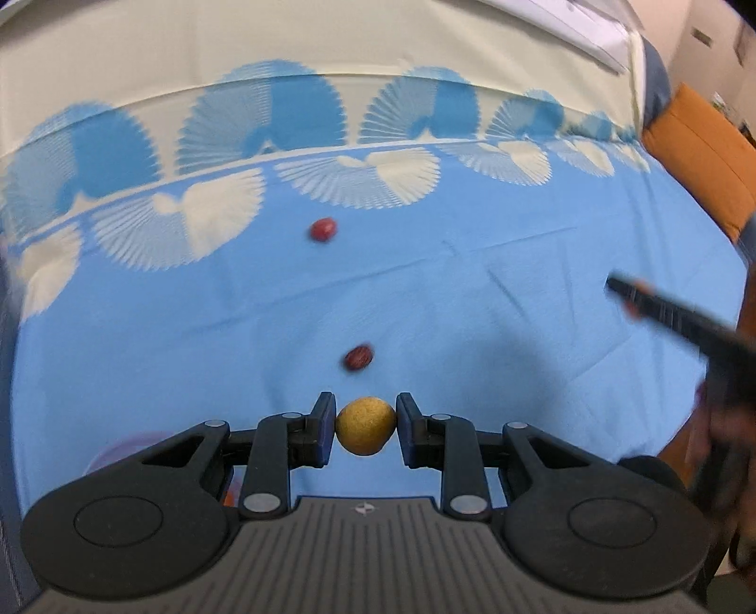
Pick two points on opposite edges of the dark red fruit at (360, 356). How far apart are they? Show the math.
Real size ≈ 3.2 cm
Opposite edges: (345, 367), (372, 349)
Size in the image = sqrt((372 - 345)^2 + (367 - 349)^2) = 32 px
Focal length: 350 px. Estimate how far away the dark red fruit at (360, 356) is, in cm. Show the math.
Distance from the camera = focal length * real size / size in the image = 350 * 3.2 / 32 = 35.0 cm
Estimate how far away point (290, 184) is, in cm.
48.5
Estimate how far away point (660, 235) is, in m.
0.573
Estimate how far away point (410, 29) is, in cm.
43.0
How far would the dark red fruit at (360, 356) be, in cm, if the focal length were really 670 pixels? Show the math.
Distance from the camera = focal length * real size / size in the image = 670 * 3.2 / 32 = 67.0 cm
